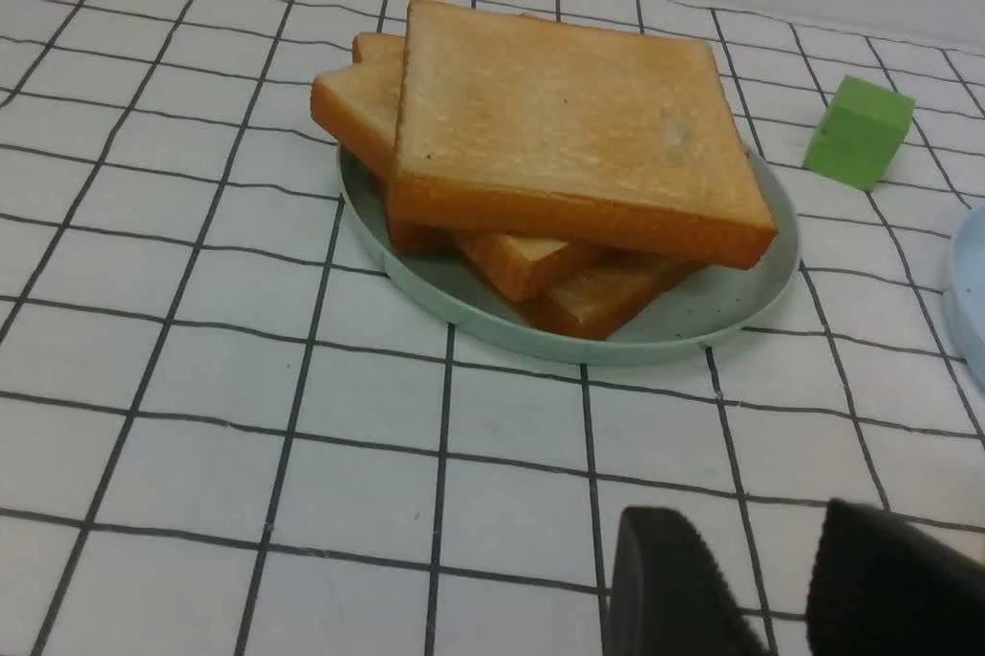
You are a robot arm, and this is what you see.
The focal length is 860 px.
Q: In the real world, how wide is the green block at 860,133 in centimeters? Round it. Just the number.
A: 4
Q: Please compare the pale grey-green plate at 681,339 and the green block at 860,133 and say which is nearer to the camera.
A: pale grey-green plate
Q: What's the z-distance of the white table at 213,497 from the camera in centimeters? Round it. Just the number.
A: 25
